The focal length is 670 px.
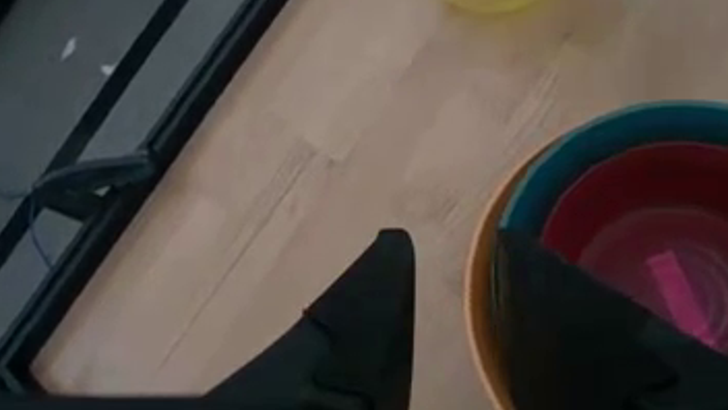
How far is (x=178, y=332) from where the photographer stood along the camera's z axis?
47.6cm

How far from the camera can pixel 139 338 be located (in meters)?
0.49

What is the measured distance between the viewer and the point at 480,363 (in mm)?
273

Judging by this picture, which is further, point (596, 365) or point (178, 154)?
point (178, 154)

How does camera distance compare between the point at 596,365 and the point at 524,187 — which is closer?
the point at 596,365

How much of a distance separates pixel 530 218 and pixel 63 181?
0.36 meters

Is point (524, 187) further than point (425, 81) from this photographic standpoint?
No

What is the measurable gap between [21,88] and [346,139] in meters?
1.62

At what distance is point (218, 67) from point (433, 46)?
168 mm

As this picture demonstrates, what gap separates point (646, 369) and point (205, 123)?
48.9 centimetres

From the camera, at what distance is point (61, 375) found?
0.51 metres

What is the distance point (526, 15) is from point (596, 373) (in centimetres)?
40.8

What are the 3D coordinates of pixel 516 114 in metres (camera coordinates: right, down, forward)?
(0.097, -0.058, 0.421)

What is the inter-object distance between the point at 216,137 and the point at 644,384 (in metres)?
0.48

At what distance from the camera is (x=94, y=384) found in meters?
0.49

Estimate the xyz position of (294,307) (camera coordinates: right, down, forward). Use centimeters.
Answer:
(-4.4, 6.5, 44.5)

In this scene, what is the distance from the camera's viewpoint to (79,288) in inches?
20.42

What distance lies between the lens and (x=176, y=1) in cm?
167.5

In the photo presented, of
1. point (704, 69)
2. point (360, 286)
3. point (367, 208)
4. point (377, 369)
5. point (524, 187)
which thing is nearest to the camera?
point (377, 369)

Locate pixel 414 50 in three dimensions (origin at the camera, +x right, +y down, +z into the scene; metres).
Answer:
(0.036, -0.109, 0.466)

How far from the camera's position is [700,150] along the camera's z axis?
0.28 m

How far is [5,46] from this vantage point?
1881mm

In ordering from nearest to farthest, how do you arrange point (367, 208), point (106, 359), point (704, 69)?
point (704, 69), point (367, 208), point (106, 359)
